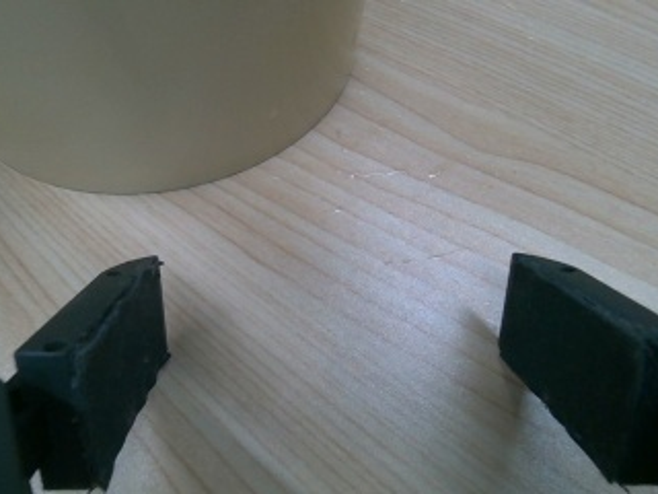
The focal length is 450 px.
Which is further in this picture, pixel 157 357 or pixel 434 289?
pixel 434 289

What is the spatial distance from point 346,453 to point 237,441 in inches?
0.89

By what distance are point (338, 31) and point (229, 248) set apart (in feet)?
0.206

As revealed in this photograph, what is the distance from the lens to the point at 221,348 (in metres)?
0.100

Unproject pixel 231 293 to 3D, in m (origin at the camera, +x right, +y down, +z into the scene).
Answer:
(-0.024, 0.011, 0.107)

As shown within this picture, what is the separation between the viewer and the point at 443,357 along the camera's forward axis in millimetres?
103

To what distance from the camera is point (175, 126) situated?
101 mm

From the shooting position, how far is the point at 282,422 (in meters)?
0.093

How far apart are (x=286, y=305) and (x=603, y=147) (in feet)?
0.348

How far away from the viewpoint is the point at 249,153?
0.396 ft

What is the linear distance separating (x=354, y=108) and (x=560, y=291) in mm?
87

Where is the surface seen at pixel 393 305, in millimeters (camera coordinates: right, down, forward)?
(15, 14, 108)

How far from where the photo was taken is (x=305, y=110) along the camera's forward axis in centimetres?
12.5

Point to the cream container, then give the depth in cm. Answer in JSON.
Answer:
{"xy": [136, 85], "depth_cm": 8.8}

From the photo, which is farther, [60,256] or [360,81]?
[360,81]

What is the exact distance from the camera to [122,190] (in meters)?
0.116

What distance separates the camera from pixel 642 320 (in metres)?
0.068

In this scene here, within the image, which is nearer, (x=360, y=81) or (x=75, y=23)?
(x=75, y=23)
